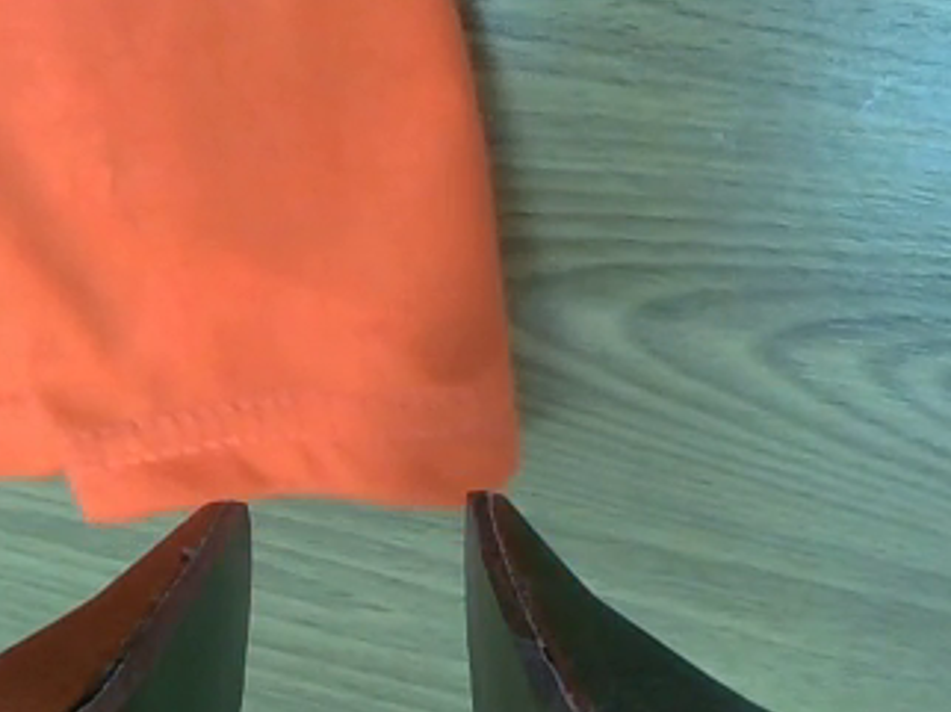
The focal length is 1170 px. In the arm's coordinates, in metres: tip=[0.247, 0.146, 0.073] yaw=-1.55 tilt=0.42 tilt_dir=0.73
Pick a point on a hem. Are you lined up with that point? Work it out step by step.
Hem: pixel (305, 447)
Spot straight below the gripper: (413, 405)
Error right in the image: about -0.017 m
Error up in the image: about -0.012 m
Image right, in the arm's axes = (cos(yaw), sin(yaw)) = (cos(-1.55), sin(-1.55)) = (0.021, -1.000)
Image up, in the arm's axes = (-sin(yaw), cos(yaw)) = (1.000, 0.021)
Move = error right * image right + error up * image up = -0.017 * (0.021, -1.000) + (-0.012) * (1.000, 0.021) = (-0.012, 0.017) m
New position = tip + move = (0.247, 0.146) + (-0.012, 0.017) = (0.235, 0.163) m
Distance to move = sqrt((-0.012)^2 + 0.017^2) = 0.021 m
Lined up (within 0.02 m)? 0.021 >= 0.02, so no
